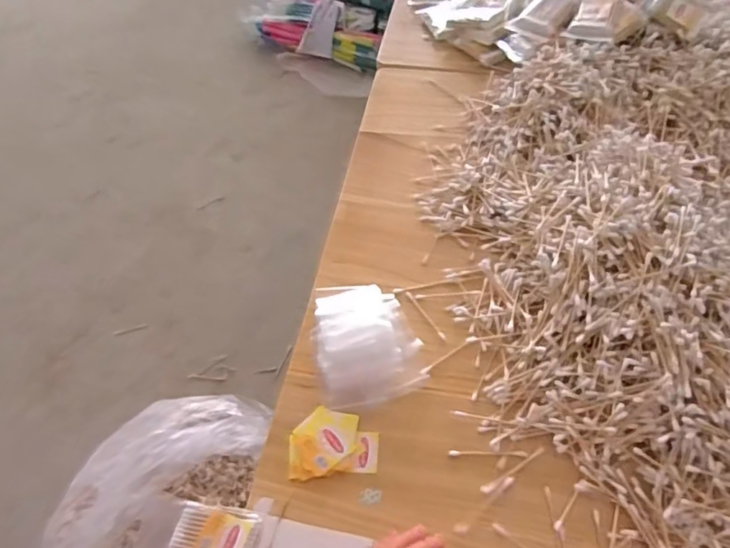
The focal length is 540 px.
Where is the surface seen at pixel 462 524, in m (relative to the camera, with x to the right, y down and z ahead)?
(0.083, 0.214, 0.460)

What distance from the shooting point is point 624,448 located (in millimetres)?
469

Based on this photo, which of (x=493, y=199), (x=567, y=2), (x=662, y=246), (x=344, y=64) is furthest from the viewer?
(x=344, y=64)

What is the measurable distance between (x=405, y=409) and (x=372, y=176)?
30.3 centimetres

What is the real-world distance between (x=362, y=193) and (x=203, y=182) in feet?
2.788

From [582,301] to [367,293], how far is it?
0.691ft

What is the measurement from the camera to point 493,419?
1.656ft

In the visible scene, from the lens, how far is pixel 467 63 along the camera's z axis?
2.629 feet

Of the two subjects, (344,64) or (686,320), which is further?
(344,64)

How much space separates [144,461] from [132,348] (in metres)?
0.360

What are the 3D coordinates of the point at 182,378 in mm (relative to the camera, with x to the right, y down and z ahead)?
(-374, 214, 1098)

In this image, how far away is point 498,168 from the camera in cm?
65.0

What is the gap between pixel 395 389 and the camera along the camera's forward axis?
52.6cm

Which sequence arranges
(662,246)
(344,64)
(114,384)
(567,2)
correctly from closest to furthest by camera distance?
(662,246) < (567,2) < (114,384) < (344,64)

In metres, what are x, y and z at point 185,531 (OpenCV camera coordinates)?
(-0.161, 0.231, 0.479)

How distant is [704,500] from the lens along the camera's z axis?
0.439 meters

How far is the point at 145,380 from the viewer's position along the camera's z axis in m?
1.090

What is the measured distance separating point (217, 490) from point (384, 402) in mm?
488

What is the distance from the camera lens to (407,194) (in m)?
0.670

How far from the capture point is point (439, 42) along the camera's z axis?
81.9cm

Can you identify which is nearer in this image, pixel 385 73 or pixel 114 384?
pixel 385 73

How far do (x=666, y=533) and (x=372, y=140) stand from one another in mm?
526

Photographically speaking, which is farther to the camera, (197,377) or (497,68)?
(197,377)
